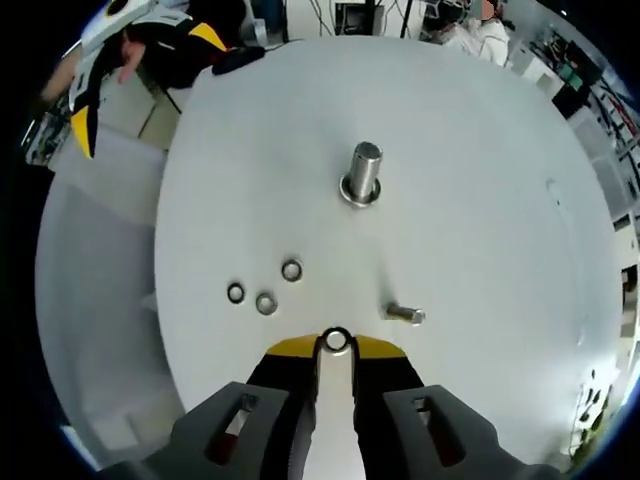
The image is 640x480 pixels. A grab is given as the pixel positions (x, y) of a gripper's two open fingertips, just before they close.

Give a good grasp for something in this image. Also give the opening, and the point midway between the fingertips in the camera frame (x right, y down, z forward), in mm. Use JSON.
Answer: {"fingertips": [[328, 187], [394, 166]], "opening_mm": 58, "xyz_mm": [28, -53, 156]}

